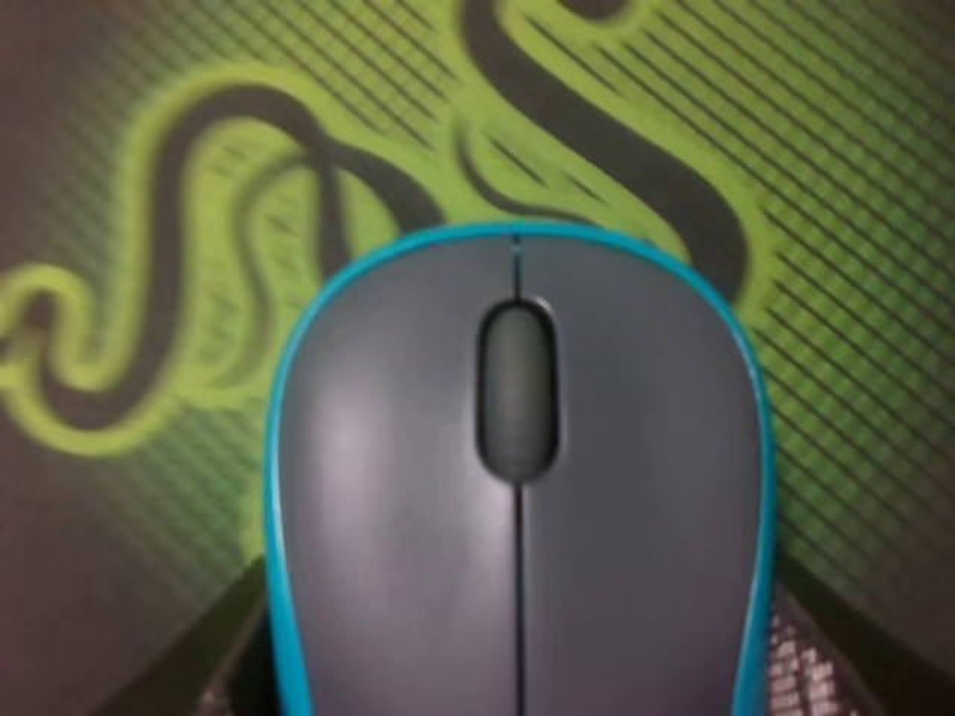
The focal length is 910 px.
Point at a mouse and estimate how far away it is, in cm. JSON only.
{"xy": [523, 492], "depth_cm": 9.8}
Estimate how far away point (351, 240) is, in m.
0.144
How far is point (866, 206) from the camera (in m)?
0.138
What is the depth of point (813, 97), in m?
0.142
